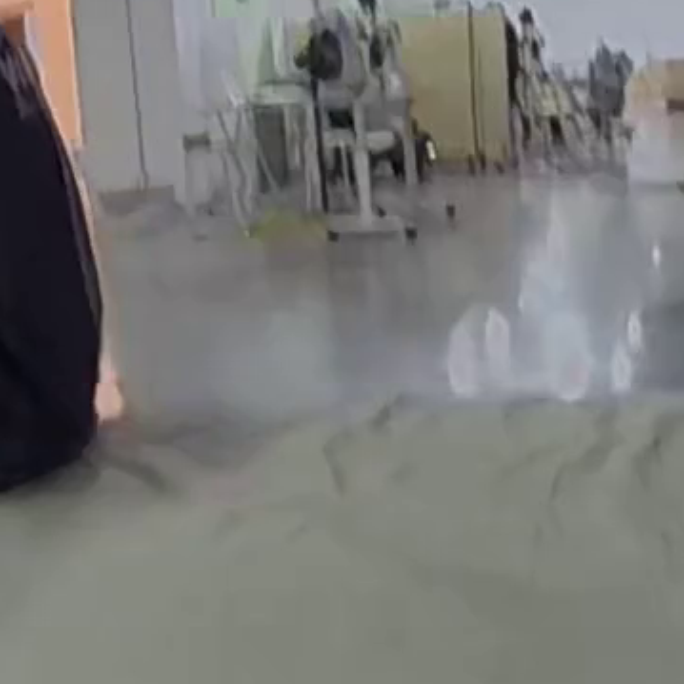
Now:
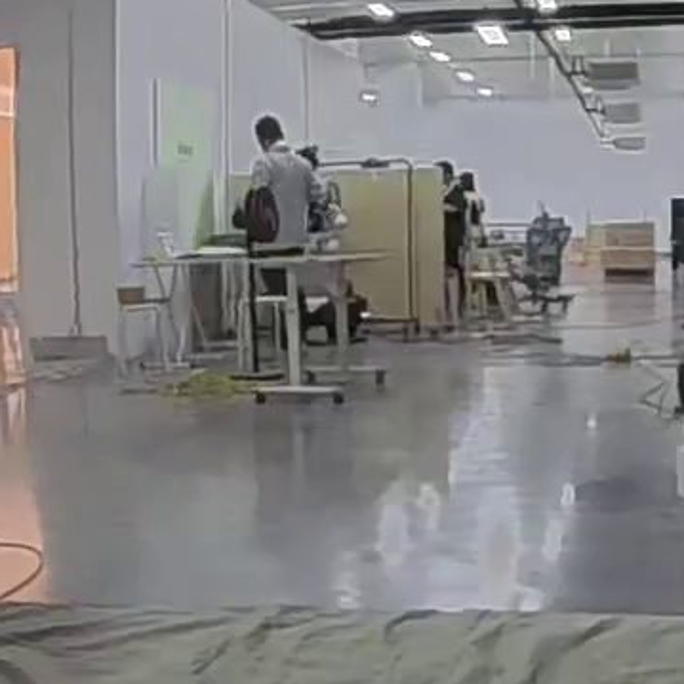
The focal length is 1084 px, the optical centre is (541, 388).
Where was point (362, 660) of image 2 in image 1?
[485, 438]
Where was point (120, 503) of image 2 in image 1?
[196, 343]
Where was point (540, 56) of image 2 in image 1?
out of view
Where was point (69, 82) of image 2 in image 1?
out of view
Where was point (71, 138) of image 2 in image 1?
out of view
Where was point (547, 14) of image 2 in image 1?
out of view
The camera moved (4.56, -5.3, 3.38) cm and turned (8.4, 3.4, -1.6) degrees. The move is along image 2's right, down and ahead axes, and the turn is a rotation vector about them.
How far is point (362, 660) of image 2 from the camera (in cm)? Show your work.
Same point in image 1: (485, 438)
Lens distortion: too large to triangulate
Estimated depth ≈ 89.9 cm
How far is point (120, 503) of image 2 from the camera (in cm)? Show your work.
Same point in image 1: (196, 343)
Lens distortion: too large to triangulate
Estimated depth ≈ 350.5 cm
